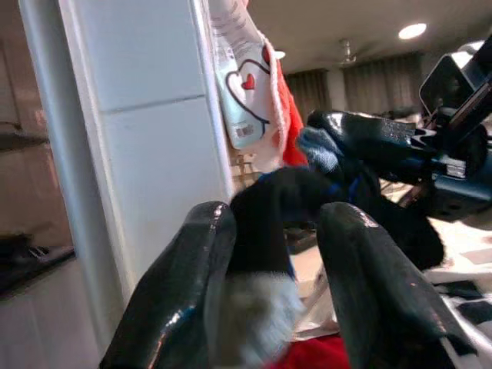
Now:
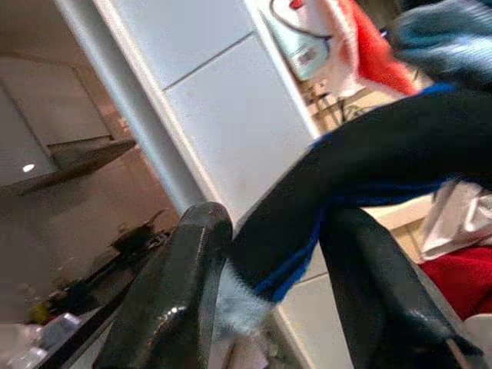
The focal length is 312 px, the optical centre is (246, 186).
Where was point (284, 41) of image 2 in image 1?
[229, 111]
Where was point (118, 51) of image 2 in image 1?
[66, 61]
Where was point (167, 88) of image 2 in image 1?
[105, 112]
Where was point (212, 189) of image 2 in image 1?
[118, 223]
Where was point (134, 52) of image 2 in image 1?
[84, 69]
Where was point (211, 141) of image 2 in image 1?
[133, 177]
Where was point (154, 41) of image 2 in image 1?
[109, 66]
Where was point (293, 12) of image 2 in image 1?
[243, 91]
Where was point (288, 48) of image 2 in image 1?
[231, 117]
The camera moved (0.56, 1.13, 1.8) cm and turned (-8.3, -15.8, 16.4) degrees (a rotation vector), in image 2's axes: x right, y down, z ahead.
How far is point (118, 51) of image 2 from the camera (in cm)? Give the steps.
Same point in image 1: (66, 61)
Lens distortion: small
With the camera's turn undone = (66, 61) rotated by (8.3, 15.8, -16.4) degrees = (129, 67)
Parallax in y = 67 − 51 = 16 px
Pixels from centre = 67 − 186 = -119 px
Depth = (focal length × move down − pixels from centre × move ahead) / parallax = (312 × 1.13 − (-119) × 1.8) / 16 = (352.56 − (-214.2)) / 16 = 566.76 / 16 = 35.4 cm
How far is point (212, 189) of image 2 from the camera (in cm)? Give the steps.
Same point in image 1: (118, 223)
Lens distortion: small
With the camera's turn undone = (118, 223) rotated by (8.3, 15.8, -16.4) degrees = (218, 197)
Parallax in y = 197 − 189 = 8 px, too small to triangulate
Estimated depth ≈ 37.0 cm
